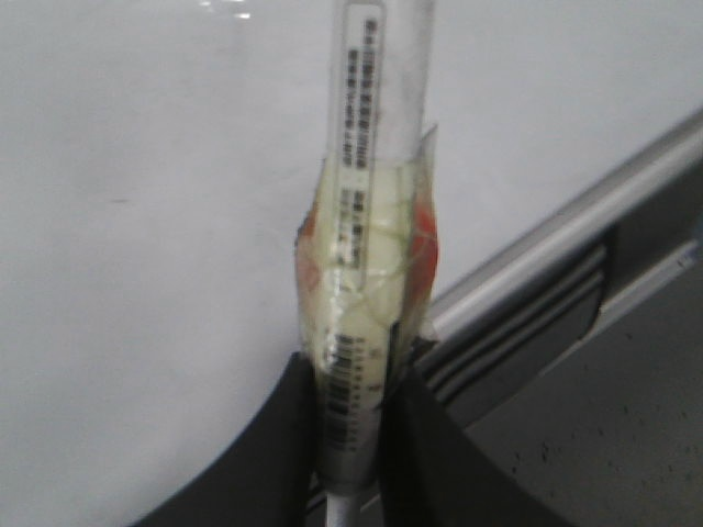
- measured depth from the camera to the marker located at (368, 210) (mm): 84
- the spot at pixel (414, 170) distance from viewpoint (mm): 84
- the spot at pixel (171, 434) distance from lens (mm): 204
